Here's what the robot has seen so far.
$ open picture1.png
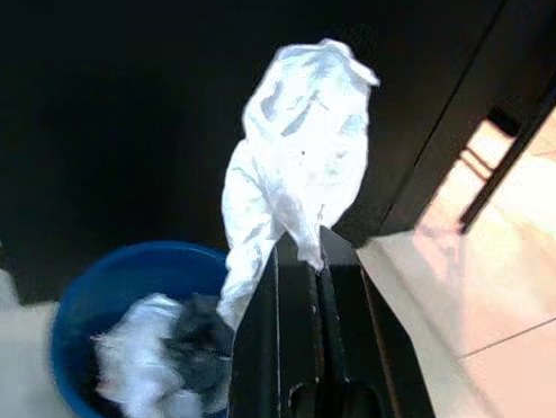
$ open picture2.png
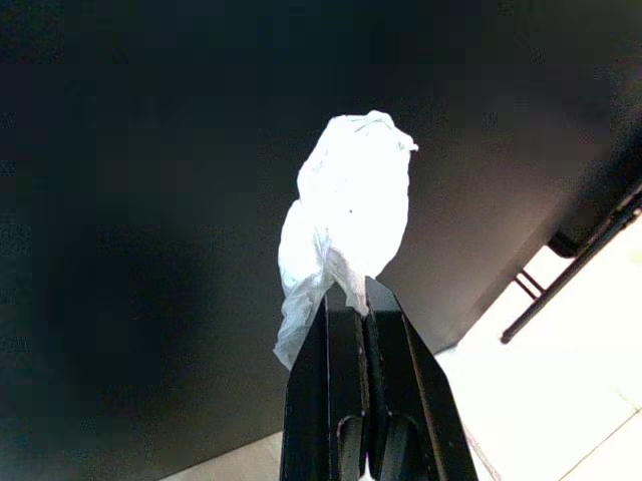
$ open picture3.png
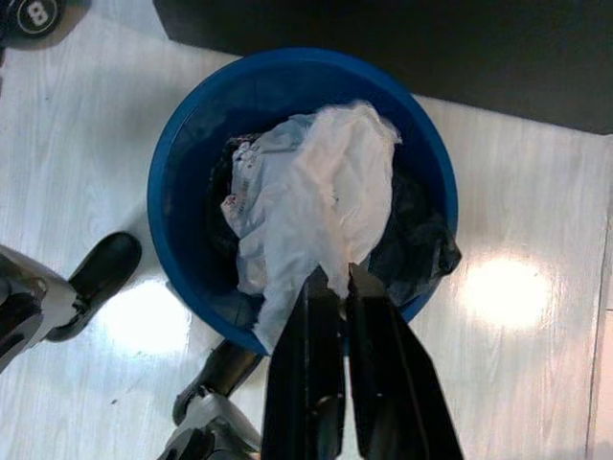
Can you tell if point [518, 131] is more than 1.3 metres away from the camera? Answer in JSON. {"result": false}
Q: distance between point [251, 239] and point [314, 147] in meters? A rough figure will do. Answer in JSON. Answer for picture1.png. {"result_m": 0.03}
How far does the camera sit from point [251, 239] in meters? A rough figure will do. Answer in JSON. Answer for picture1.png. {"result_m": 0.11}
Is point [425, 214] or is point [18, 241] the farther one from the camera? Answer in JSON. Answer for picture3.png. {"result": "point [18, 241]"}
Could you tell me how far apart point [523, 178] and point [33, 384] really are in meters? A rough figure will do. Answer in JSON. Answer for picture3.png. {"result_m": 0.85}
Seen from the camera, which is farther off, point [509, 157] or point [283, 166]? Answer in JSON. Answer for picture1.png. {"result": "point [509, 157]"}
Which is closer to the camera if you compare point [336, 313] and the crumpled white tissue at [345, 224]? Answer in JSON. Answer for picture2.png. {"result": "point [336, 313]"}
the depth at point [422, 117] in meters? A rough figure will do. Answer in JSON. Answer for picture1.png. {"result_m": 0.89}
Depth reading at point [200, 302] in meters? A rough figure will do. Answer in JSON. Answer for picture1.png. {"result_m": 0.73}
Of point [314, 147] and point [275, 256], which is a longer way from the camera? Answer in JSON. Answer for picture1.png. {"result": "point [314, 147]"}
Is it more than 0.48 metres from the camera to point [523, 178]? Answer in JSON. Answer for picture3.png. {"result": true}
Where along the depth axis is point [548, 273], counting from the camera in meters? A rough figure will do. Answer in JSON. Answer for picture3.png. {"result_m": 0.67}
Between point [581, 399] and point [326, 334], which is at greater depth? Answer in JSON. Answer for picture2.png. {"result": "point [581, 399]"}
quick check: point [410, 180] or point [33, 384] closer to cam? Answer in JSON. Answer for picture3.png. {"result": "point [410, 180]"}
